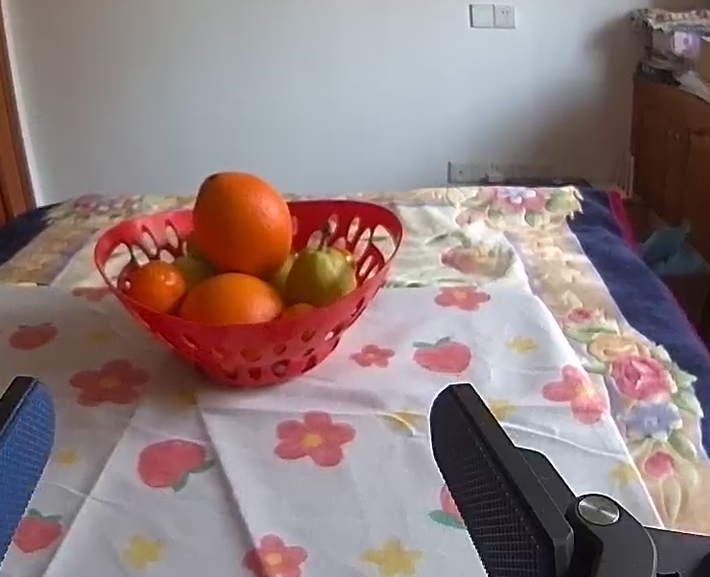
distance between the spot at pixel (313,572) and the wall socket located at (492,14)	2.11 meters
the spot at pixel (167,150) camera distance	2.27 meters
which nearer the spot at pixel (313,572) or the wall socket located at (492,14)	the spot at pixel (313,572)
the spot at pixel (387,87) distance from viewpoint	2.14 meters
